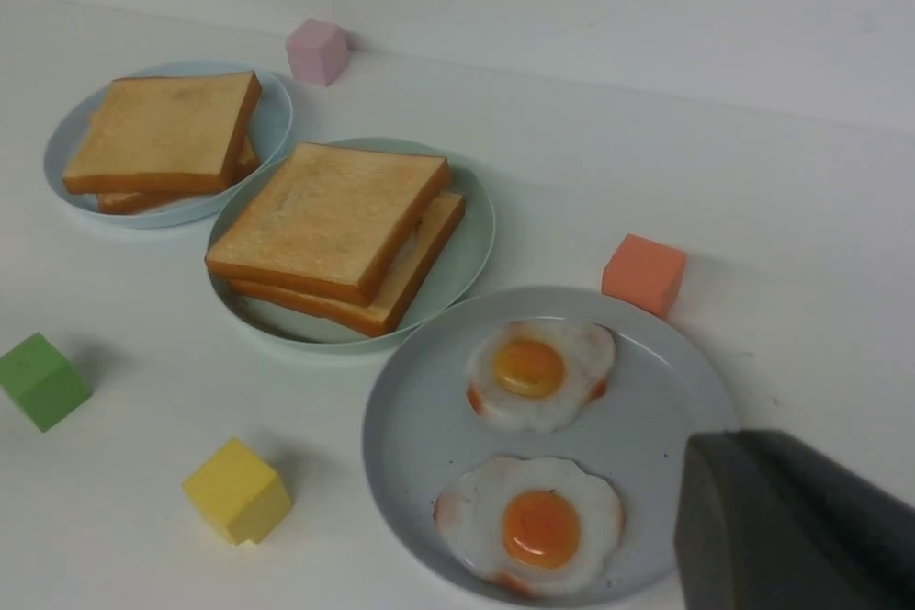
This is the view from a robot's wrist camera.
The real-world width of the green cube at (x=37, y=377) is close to 1.9 in.
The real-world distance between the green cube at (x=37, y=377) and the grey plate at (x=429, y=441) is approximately 8.6 in.
